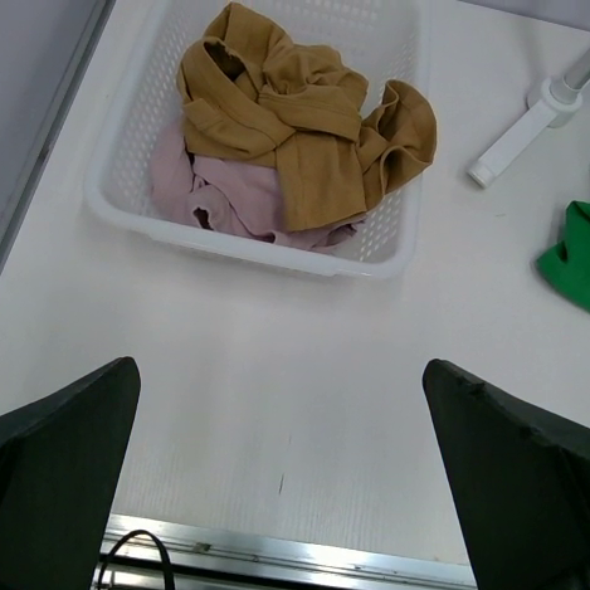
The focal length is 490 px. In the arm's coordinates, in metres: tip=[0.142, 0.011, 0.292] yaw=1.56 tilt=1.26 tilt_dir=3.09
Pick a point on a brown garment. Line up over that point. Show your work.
Brown garment: pixel (272, 101)
Going straight down, the gripper lands at: (244, 457)
Offset right in the picture ~ 0.007 m
Offset up in the picture ~ 0.295 m
Picture right, in the arm's axes = (cos(yaw), sin(yaw)) = (cos(1.56), sin(1.56)) = (0.011, 1.000)
Picture up, in the arm's axes = (-sin(yaw), cos(yaw)) = (-1.000, 0.011)
Move = offset right * picture right + offset up * picture up = 0.007 * (0.011, 1.000) + 0.295 * (-1.000, 0.011) = (-0.295, 0.010) m
Target = tip + move = (0.142, 0.011) + (-0.295, 0.010) = (-0.153, 0.021) m
Distance to move = sqrt((-0.295)**2 + 0.010**2) = 0.295 m
Lined up before moving (within 0.02 m)? 0.295 >= 0.02, so no
